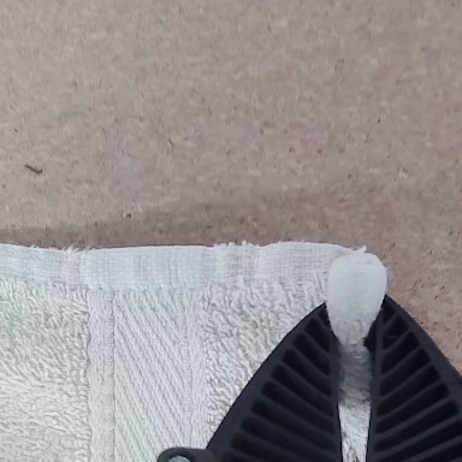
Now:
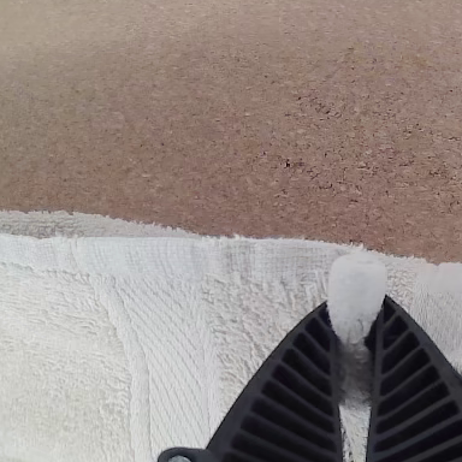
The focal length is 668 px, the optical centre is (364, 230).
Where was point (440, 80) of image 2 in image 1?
[457, 344]
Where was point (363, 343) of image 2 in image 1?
moved
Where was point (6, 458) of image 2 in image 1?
out of view
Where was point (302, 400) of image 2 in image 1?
on the gripper
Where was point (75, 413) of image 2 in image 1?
out of view
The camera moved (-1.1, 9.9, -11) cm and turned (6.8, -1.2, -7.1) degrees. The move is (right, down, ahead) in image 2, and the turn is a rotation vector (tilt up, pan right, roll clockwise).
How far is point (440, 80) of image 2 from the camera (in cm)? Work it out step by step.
Same point in image 1: (457, 344)
Lens distortion: too large to triangulate
Estimated depth ≈ 24.4 cm
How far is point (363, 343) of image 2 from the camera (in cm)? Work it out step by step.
Same point in image 1: it moved, so can't triangulate
Estimated depth ≈ 14.4 cm
